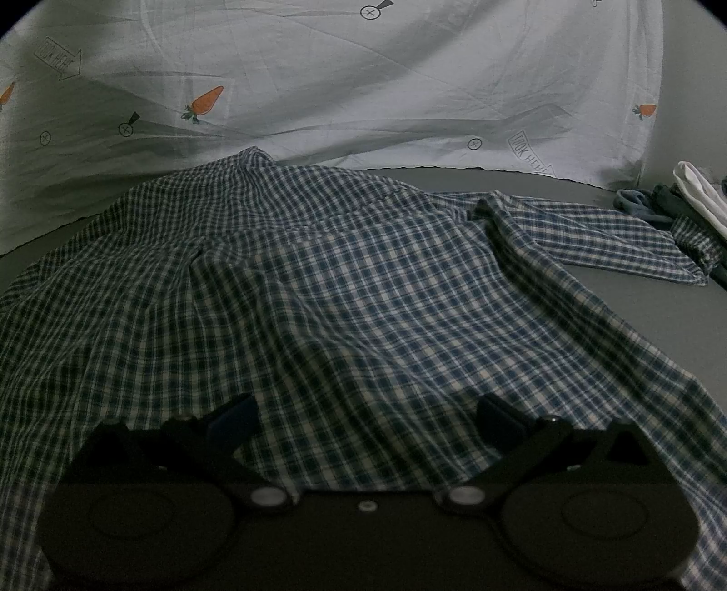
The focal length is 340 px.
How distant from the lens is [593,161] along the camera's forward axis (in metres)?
0.513

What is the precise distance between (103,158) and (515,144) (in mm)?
680

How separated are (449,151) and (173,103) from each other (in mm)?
427

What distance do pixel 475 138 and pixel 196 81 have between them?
0.433 meters

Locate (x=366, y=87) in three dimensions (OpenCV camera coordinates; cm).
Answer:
(-0.6, -32.0, 39.9)

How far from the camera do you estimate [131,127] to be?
1.129 feet

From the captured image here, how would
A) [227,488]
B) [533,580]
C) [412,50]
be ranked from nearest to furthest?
[533,580], [227,488], [412,50]

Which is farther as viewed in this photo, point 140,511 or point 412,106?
point 412,106

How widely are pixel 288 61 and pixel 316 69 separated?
0.041 m

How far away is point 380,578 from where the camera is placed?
37 mm

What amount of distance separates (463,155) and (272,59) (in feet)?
1.085

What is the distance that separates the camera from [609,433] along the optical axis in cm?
7.2

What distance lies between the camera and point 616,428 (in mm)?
73

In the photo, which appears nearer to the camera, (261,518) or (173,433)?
(261,518)

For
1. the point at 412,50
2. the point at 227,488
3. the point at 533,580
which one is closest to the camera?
the point at 533,580

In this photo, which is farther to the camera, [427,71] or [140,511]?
[427,71]

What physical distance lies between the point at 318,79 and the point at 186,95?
0.189 metres

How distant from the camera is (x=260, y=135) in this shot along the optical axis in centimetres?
41.2

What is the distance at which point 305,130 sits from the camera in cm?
42.3

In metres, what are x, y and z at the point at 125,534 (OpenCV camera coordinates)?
(-0.041, 0.037, 0.036)

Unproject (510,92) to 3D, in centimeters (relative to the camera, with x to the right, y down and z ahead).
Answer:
(22.7, -36.1, 42.6)

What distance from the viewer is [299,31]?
1.070 ft

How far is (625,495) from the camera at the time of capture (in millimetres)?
44
